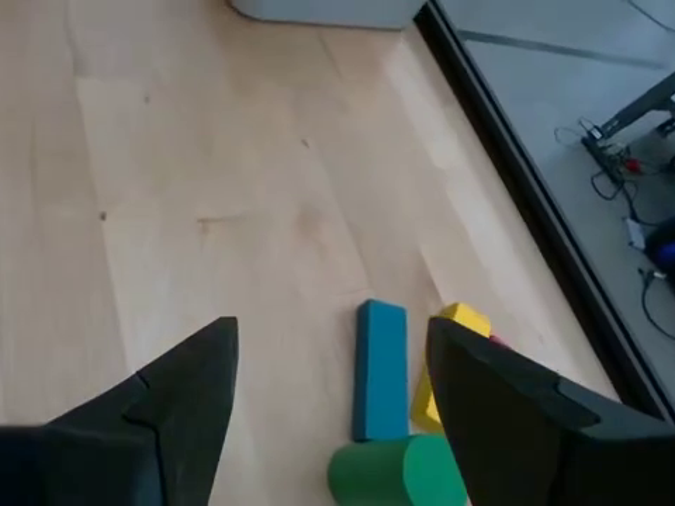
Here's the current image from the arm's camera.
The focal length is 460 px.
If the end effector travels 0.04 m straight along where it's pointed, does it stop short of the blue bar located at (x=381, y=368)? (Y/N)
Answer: Y
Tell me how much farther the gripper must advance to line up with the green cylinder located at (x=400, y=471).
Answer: Roughly 0.029 m ahead of the tips.
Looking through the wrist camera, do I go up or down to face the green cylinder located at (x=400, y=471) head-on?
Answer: It has to go down to point at the green cylinder located at (x=400, y=471).
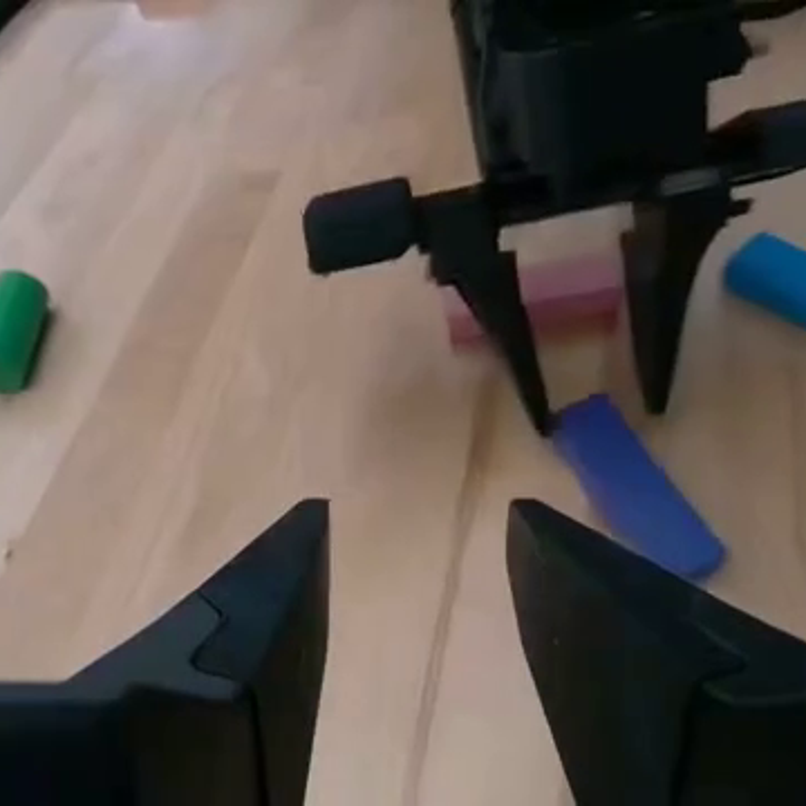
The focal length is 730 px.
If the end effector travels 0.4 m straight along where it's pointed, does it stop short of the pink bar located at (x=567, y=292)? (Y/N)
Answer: N
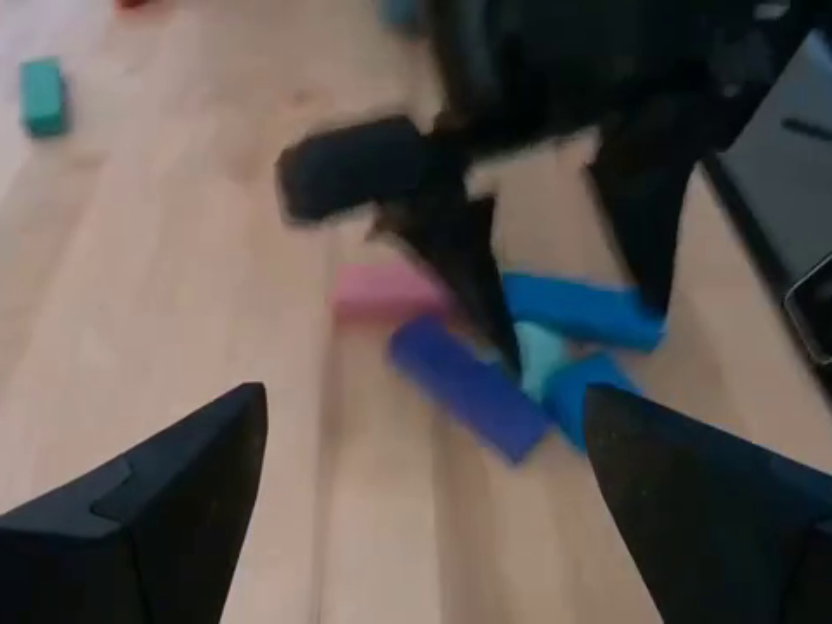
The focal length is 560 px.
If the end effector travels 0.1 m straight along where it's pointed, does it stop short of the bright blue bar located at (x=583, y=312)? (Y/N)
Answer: Y
